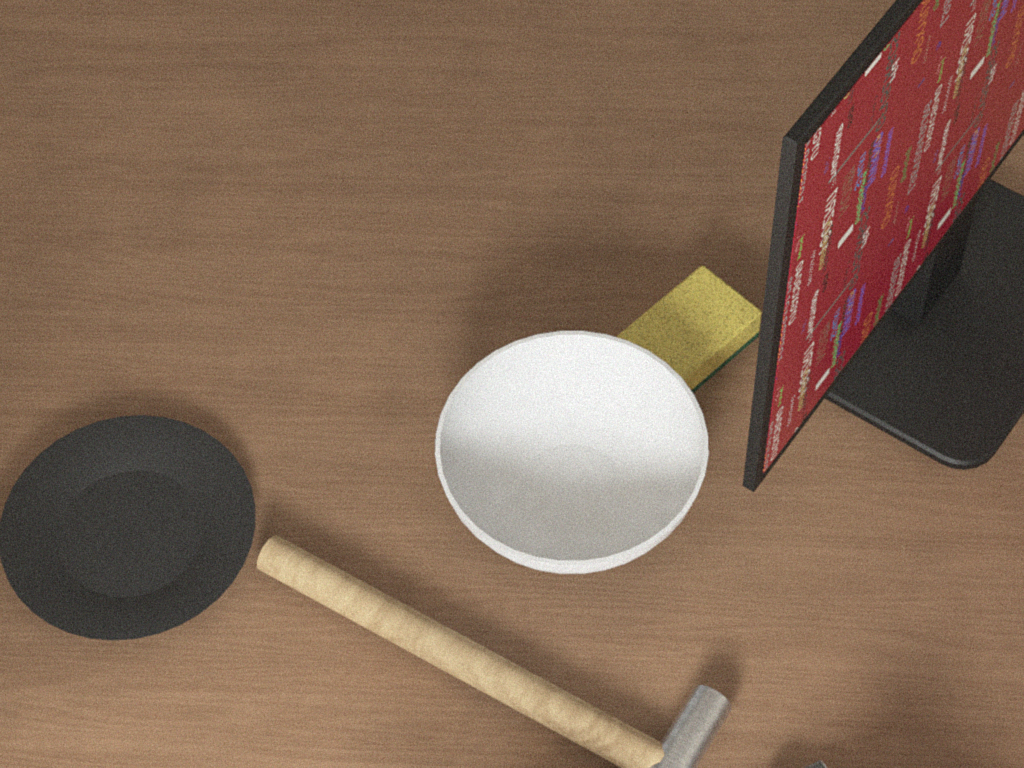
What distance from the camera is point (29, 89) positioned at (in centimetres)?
172.5

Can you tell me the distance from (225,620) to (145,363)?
20.8 cm

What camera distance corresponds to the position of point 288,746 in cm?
143.7

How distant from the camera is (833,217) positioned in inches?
47.78

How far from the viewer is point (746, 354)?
1583 mm

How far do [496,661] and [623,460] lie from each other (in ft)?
0.578

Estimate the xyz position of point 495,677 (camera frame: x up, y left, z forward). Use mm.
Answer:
(-181, 10, 1431)

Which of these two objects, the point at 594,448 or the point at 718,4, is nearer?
the point at 594,448

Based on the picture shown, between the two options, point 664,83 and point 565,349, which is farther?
point 664,83

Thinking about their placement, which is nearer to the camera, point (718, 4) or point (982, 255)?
point (982, 255)

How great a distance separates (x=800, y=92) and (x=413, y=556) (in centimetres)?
47.0

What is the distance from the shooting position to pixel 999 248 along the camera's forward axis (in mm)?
1613

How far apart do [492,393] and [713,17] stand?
0.391m

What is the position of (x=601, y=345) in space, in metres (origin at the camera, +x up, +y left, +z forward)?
(0.025, -0.059, 1.525)

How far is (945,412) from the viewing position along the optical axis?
1542 millimetres

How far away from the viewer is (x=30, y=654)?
1.475 meters

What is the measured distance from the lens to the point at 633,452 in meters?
1.535
